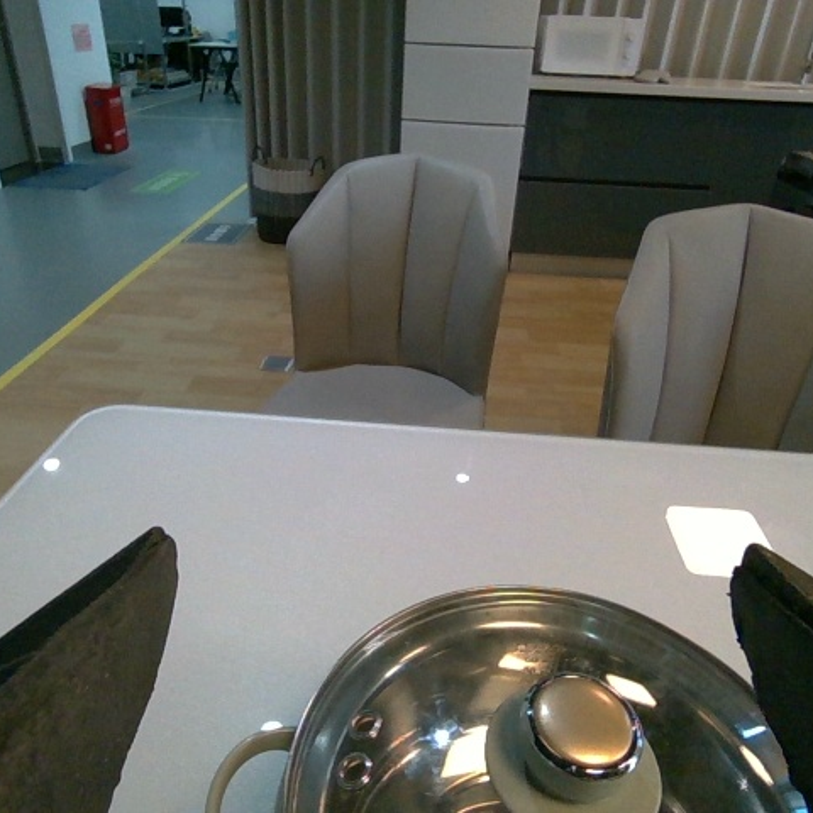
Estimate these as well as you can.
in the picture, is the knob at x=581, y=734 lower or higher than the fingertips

lower

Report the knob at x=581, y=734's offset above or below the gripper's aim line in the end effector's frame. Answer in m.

down 0.161 metres

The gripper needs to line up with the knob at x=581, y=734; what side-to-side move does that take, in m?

right 0.063 metres

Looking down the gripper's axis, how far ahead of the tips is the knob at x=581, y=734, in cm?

8.2 centimetres

